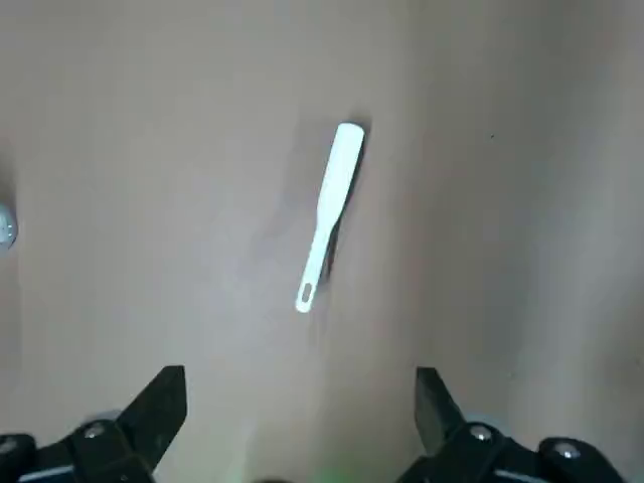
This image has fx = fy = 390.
<question>Hey, is the hand aimed at the brush to within about 3 centimeters? Answer in JSON.</question>
<answer>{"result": false}</answer>
<question>How deep is the brush relative to the fingertips, in the gripper's pointing direction, in centimeters? Answer in JSON.</question>
<answer>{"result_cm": 42.8}</answer>
